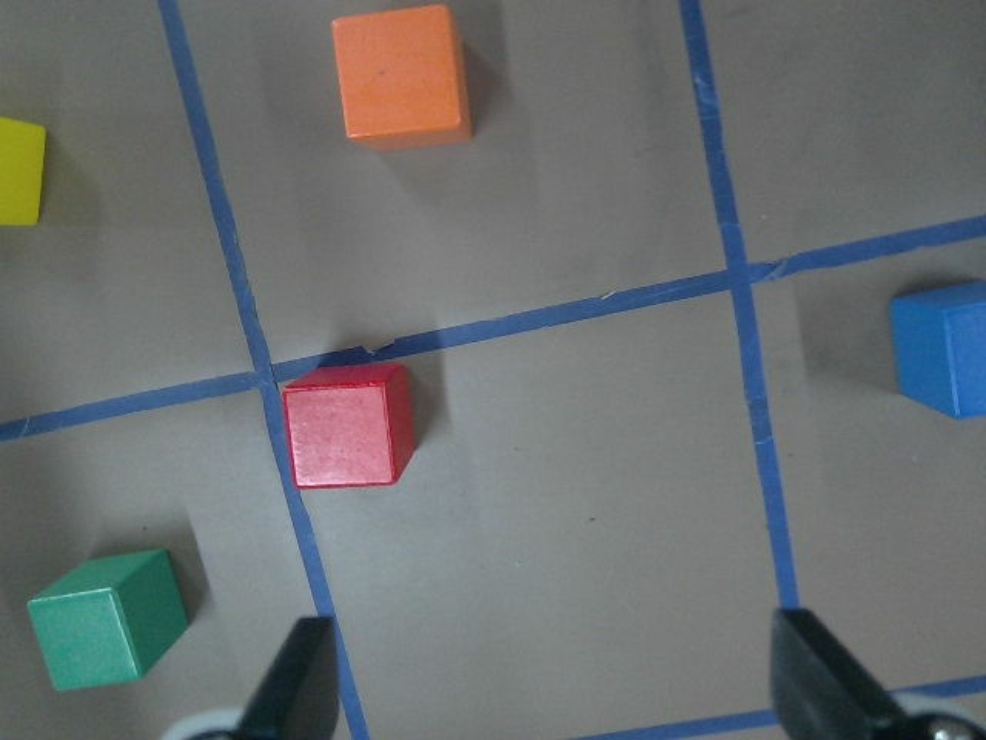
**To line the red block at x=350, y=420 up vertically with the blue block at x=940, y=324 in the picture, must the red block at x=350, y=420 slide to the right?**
Yes.

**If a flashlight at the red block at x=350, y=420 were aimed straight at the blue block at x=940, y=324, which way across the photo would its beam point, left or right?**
Right.

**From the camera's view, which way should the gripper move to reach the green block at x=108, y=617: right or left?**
Left.

